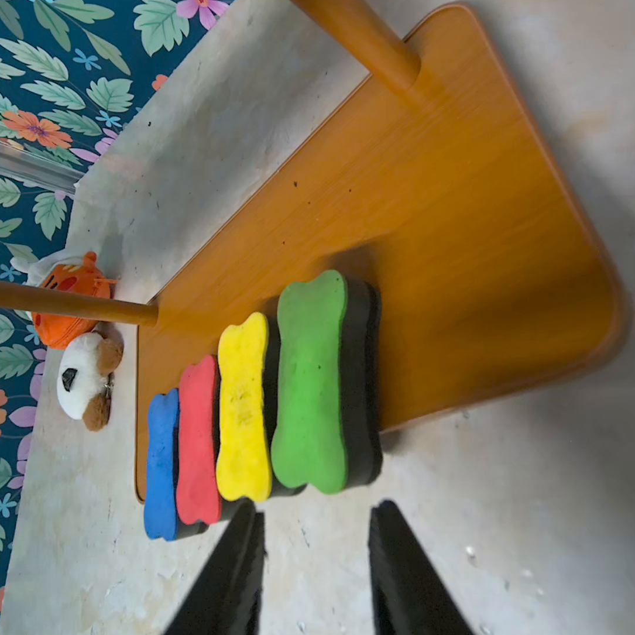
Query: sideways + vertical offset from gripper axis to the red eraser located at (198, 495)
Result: Left: 50 millimeters; down: 70 millimeters.
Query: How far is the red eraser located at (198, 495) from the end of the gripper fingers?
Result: 106 millimeters.
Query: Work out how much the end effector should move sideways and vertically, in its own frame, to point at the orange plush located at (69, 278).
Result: Left: 239 millimeters; down: 73 millimeters.
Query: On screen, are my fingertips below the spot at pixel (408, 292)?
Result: Yes.
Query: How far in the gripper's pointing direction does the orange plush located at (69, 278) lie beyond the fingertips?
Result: 298 millimeters.
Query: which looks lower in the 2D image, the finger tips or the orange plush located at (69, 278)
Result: The finger tips.
